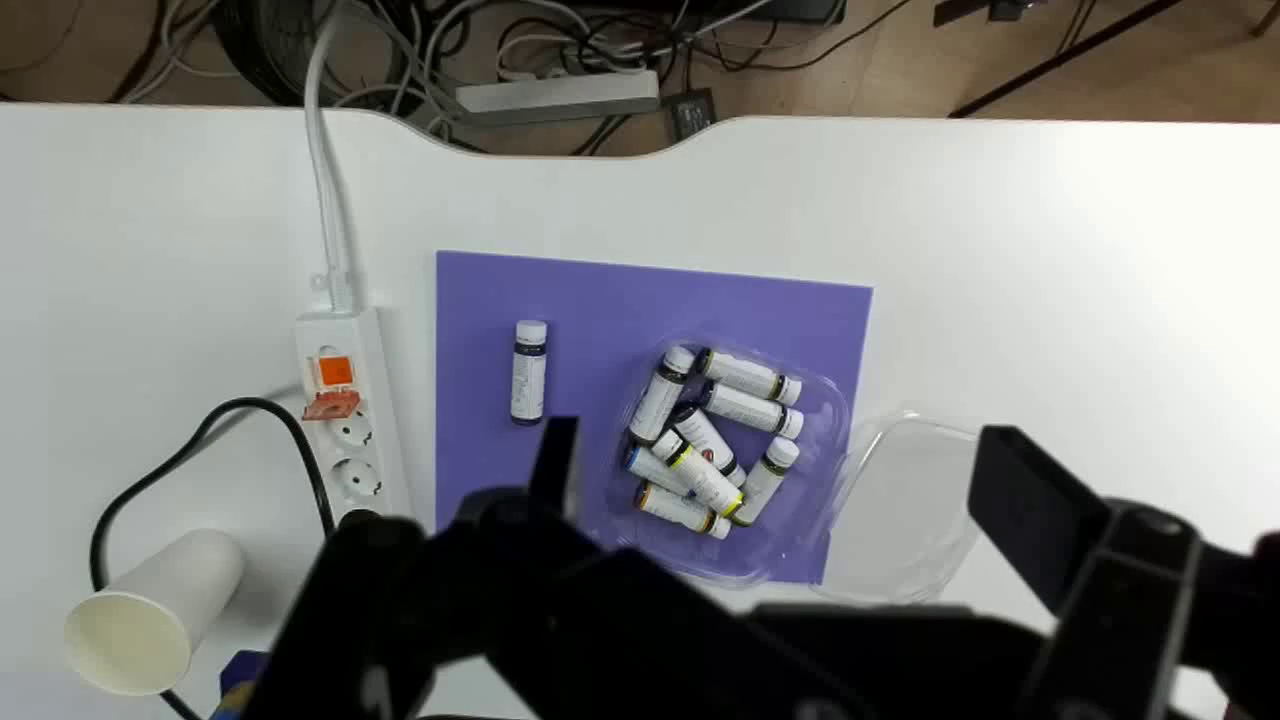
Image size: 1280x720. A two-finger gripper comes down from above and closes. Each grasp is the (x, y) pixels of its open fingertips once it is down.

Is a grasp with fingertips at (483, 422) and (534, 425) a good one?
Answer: No

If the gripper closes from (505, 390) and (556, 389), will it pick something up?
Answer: Yes

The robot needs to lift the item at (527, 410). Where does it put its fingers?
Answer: [[503, 366], [561, 372]]

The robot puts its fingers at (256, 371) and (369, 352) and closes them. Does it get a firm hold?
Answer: No

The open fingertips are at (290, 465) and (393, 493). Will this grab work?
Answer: No

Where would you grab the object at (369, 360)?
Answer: [[294, 402], [413, 403]]

